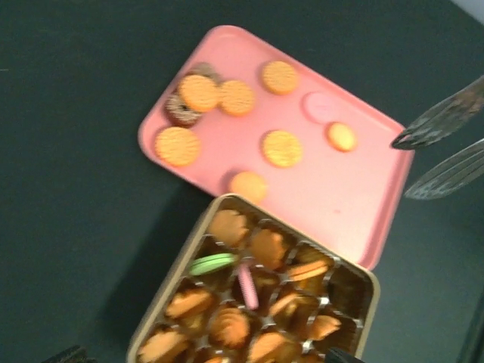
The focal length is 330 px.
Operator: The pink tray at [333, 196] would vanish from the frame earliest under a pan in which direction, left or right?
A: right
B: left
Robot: B
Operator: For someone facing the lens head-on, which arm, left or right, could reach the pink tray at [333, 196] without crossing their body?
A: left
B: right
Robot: A
